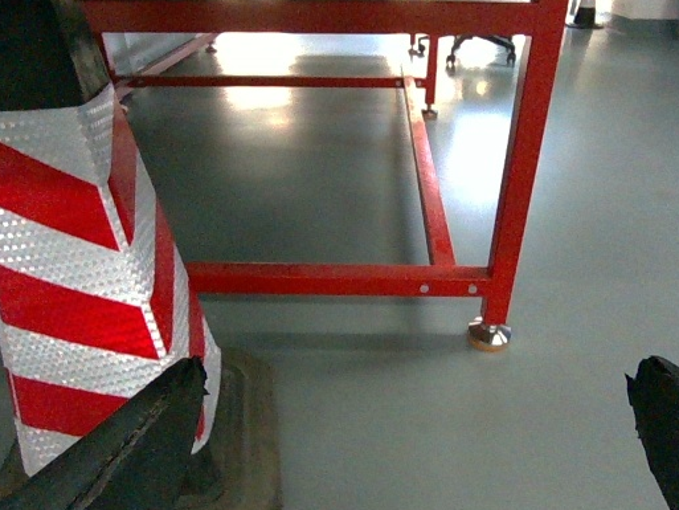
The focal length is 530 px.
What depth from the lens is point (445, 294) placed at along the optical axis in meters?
0.907

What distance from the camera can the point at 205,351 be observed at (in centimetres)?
72.3

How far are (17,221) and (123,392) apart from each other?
21.1 cm

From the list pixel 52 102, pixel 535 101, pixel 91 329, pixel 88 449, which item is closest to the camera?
pixel 88 449

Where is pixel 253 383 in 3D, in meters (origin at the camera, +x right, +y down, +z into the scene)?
(-0.137, 0.206, 0.865)

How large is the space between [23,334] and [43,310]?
0.115 feet

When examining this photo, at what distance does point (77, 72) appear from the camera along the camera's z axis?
481 millimetres

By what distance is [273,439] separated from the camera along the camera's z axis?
771mm

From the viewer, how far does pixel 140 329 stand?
573mm

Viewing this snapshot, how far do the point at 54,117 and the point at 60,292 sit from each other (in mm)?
171

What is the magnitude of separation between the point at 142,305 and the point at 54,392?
13.8 centimetres

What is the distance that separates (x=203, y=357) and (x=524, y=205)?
519 millimetres

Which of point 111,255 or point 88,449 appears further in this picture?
point 111,255

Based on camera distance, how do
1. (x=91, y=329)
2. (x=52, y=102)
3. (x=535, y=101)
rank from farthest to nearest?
(x=535, y=101) → (x=91, y=329) → (x=52, y=102)

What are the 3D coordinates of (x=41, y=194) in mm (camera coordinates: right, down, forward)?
(-271, -56, 499)

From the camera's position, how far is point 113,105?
555mm

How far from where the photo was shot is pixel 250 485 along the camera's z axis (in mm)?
703

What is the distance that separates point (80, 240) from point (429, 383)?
1.926ft

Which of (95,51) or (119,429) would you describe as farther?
(95,51)

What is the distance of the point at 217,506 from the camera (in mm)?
678

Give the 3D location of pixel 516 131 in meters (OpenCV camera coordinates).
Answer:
(0.249, -0.173, 0.738)

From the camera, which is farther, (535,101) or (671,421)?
(535,101)

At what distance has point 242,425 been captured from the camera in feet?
2.582
